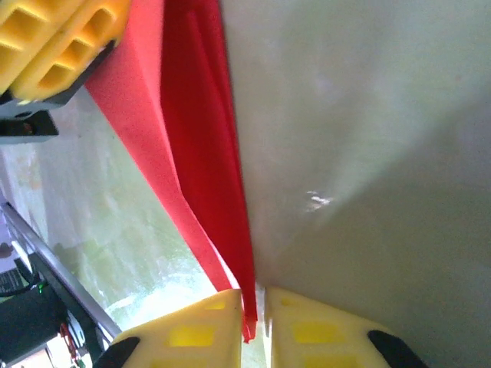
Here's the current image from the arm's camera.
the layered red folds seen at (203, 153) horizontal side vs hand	left
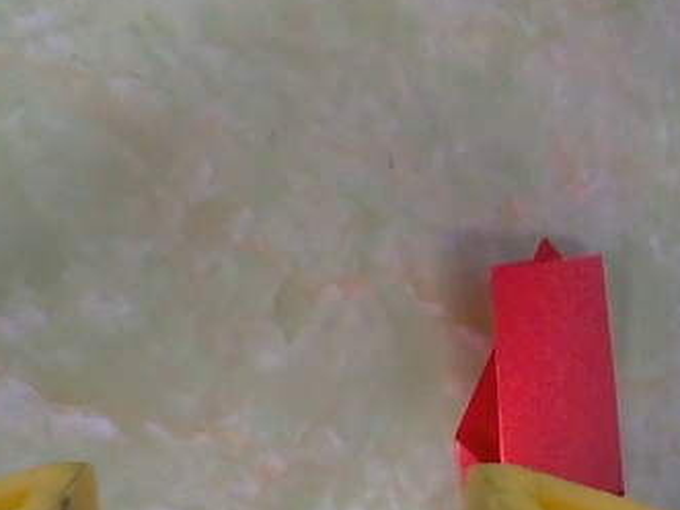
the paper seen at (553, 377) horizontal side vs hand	right
